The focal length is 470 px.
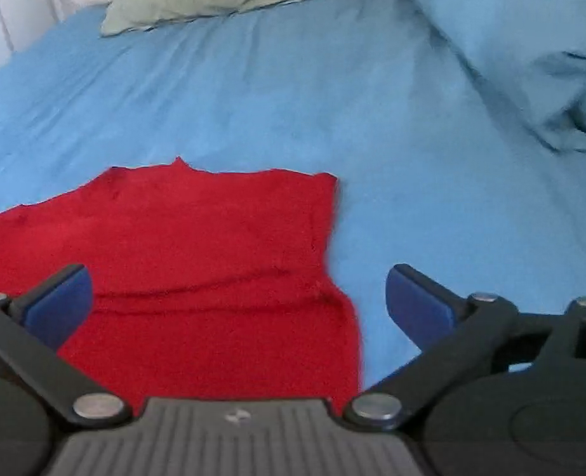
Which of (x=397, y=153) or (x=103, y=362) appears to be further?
(x=397, y=153)

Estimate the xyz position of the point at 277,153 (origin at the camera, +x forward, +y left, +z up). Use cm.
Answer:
(54.2, 1.8, 9.8)

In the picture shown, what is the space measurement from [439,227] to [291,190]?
0.488 ft

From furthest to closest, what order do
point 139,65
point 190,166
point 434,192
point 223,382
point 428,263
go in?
1. point 139,65
2. point 190,166
3. point 434,192
4. point 428,263
5. point 223,382

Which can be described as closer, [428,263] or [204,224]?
[428,263]

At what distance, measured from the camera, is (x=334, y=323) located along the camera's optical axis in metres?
0.341

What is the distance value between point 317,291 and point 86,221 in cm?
27.8

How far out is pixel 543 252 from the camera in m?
0.353

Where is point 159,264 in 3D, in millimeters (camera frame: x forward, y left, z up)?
(410, 118, -26)

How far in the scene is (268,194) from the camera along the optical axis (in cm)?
46.4

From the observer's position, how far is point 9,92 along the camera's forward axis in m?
0.929

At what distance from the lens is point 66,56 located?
107.7cm

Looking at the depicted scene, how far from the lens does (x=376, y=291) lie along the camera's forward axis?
0.358 meters

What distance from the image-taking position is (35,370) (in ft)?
0.214

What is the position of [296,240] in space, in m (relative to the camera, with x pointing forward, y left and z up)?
(0.402, -0.003, -0.002)

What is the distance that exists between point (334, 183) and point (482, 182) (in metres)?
0.147

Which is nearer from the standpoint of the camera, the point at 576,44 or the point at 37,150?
the point at 576,44

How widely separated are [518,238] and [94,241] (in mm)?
400

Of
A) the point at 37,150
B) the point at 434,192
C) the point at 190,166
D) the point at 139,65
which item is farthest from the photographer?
the point at 139,65

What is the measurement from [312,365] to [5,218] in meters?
0.432

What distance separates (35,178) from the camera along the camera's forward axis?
588 millimetres

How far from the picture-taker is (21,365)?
0.215ft

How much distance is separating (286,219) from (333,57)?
0.437 m
